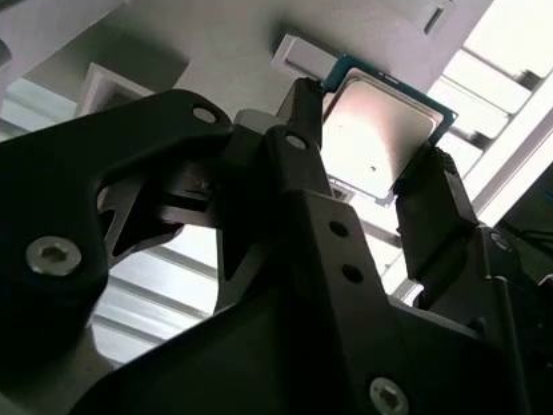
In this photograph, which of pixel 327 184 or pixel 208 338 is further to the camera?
pixel 327 184

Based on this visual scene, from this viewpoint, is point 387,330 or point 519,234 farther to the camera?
point 519,234

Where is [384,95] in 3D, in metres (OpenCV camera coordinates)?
(0.029, -0.030, 0.141)

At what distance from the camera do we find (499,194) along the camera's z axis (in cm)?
29.0

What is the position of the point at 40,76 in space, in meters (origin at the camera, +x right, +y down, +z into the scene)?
(-0.117, -0.066, 0.272)

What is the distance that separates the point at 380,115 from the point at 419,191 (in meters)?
0.02

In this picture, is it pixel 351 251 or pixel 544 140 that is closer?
pixel 351 251

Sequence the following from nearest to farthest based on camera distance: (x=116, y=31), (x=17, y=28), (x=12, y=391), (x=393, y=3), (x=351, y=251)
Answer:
(x=12, y=391)
(x=351, y=251)
(x=17, y=28)
(x=393, y=3)
(x=116, y=31)

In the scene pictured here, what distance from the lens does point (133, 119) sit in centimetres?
10.1

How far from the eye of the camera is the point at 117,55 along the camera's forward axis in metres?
0.24

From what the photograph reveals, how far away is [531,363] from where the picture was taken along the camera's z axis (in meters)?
0.08

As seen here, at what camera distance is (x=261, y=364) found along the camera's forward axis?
0.07m

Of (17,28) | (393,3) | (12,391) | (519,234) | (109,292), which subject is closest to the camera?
(12,391)

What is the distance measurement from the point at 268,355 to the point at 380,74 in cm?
9.1

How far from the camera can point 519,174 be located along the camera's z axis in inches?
11.07

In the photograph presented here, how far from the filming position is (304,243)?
8.6cm

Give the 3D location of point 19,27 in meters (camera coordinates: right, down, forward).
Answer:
(-0.068, -0.048, 0.144)

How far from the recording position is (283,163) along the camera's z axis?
10.5 cm

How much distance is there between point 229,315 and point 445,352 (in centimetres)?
3.4

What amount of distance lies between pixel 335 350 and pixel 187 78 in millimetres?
213

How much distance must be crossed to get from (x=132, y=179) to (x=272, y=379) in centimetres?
4.5

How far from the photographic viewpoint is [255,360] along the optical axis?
7.3cm
